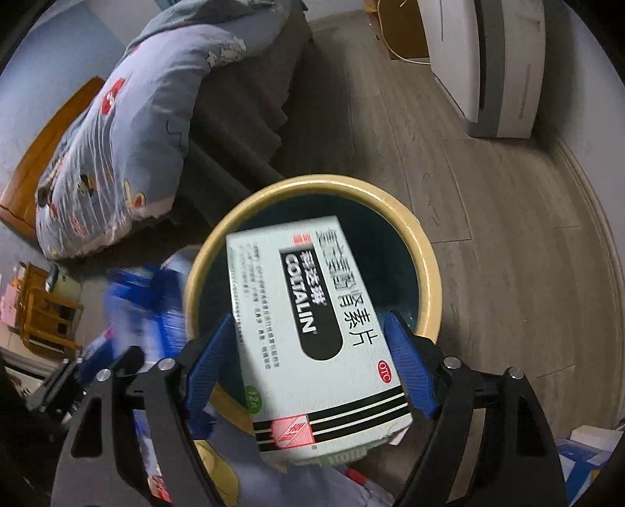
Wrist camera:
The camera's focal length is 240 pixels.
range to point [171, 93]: 201 mm
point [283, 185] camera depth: 256 mm
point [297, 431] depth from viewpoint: 81 mm
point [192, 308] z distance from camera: 238 mm
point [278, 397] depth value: 89 mm
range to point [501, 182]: 412 mm
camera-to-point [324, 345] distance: 103 mm
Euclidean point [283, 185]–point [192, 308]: 170 mm
